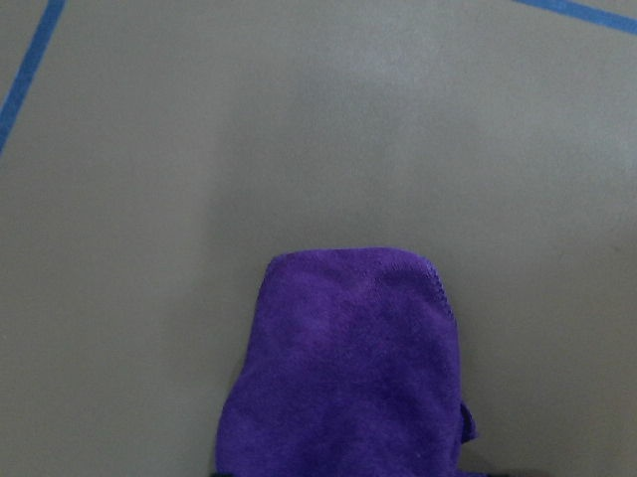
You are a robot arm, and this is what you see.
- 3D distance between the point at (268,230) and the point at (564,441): 0.205 metres
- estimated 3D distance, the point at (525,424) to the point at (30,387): 0.273 metres
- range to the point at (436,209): 0.275 metres
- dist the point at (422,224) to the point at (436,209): 0.013 metres
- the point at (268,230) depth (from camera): 0.272 metres
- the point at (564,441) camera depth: 0.253 metres
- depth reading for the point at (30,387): 0.250 metres
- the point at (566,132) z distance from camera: 0.285 metres
